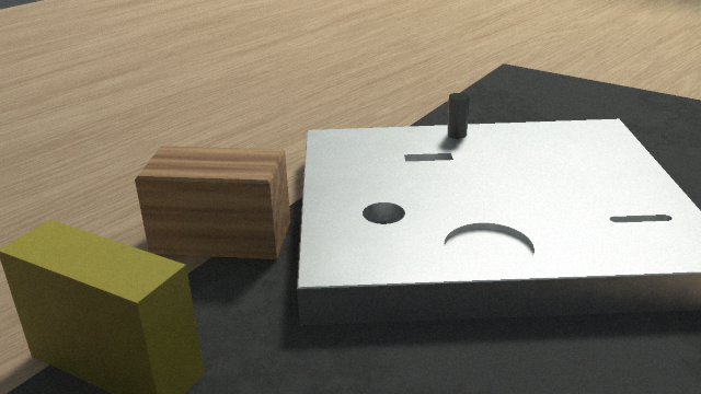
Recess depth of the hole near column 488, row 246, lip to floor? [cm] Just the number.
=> 0.3
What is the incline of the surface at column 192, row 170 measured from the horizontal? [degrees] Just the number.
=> 0
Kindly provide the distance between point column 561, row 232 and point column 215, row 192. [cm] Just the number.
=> 14.6
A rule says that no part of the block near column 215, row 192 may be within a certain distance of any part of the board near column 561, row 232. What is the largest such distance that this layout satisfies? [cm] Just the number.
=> 0.7
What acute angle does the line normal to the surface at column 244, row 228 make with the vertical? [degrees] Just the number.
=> 90
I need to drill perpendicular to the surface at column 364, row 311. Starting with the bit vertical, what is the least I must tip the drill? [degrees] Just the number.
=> 90
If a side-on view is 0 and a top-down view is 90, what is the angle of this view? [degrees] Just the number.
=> 30
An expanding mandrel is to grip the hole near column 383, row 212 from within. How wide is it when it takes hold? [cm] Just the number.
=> 1.9
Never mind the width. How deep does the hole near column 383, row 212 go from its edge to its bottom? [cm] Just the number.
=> 1.0
